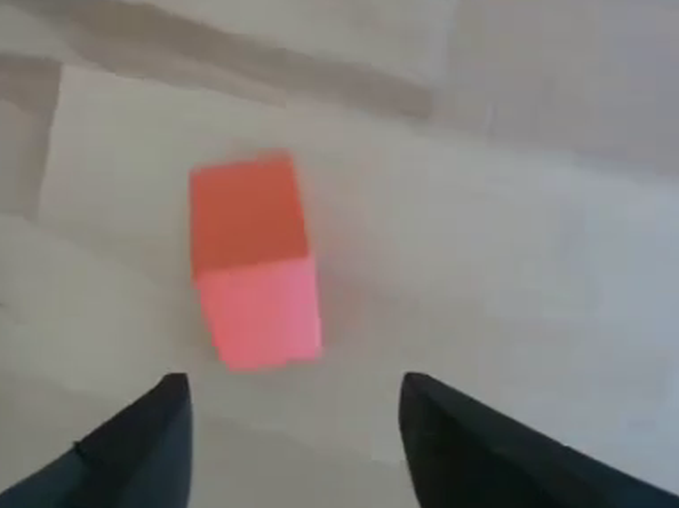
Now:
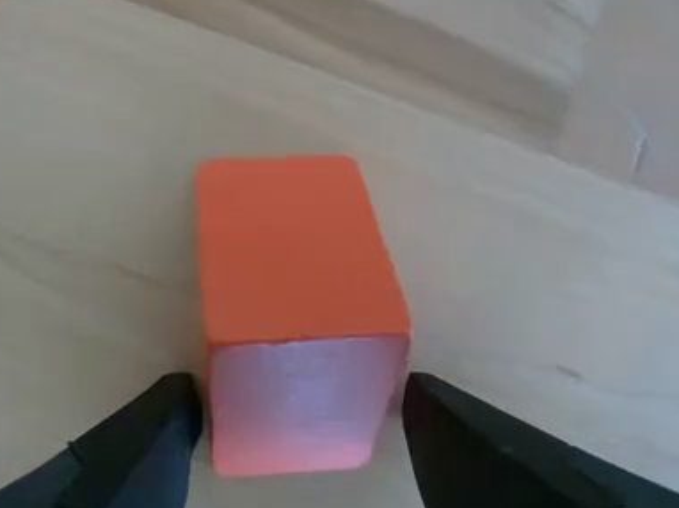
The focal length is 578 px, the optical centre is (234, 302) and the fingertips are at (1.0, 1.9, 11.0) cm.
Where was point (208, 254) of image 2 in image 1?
[195, 229]
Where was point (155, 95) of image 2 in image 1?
[158, 134]
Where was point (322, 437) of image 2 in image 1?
[283, 335]
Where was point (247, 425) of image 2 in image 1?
[232, 325]
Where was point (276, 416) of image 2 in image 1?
[249, 318]
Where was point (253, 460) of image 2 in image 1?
[244, 355]
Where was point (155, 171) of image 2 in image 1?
[164, 182]
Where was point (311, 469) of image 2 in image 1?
[285, 359]
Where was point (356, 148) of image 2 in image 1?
[293, 148]
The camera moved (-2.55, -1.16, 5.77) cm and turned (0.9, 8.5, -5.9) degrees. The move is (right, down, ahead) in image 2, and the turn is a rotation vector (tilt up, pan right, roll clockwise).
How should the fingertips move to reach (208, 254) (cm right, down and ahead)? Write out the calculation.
Match in image 1: (195, 229)
Lens distortion: small
Corrected for the turn = (195, 229) rotated by (-0.9, -8.5, 5.9) degrees = (115, 229)
Shift in x = 115 - 208 = -93 px
Pixels from centre = 115 - 234 = -119 px
Depth = (focal length * move right - pixels from centre * move ahead) / shift = (578 * (-2.55) - (-119) * 5.77) / (-93) = (-1473.9 - (-686.63)) / (-93) = -787.27 / (-93) = 8.5 cm
Right of the camera = (x - centre x) * depth / focal length = (208 - 234) * 8.5 / 578 = -0.4 cm
Down from the camera = (y - centre y) * depth / focal length = (254 - 302) * 8.5 / 578 = -0.7 cm
Offset = (right, down, depth) - fingertips = (-0.4, -0.7, 8.5) - (1.0, 1.9, 11.0) = (-1.4, -2.6, -2.5) cm
Would the fingertips close on that exact spot? no
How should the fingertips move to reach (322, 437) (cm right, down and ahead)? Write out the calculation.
Match in image 1: (283, 335)
Lens distortion: small
Corrected for the turn = (283, 335) rotated by (-0.9, -8.5, 5.9) degrees = (193, 345)
Shift in x = 193 - 322 = -129 px
Pixels from centre = 193 - 234 = -41 px
Depth = (focal length * move right - pixels from centre * move ahead) / shift = (578 * (-2.55) - (-41) * 5.77) / (-129) = (-1473.9 - (-236.57)) / (-129) = -1237.33 / (-129) = 9.6 cm
Right of the camera = (x - centre x) * depth / focal length = (322 - 234) * 9.6 / 578 = 1.5 cm
Down from the camera = (y - centre y) * depth / focal length = (437 - 302) * 9.6 / 578 = 2.2 cm
Offset = (right, down, depth) - fingertips = (1.5, 2.2, 9.6) - (1.0, 1.9, 11.0) = (0.5, 0.3, -1.4) cm
Would the fingertips close on that exact spot? yes
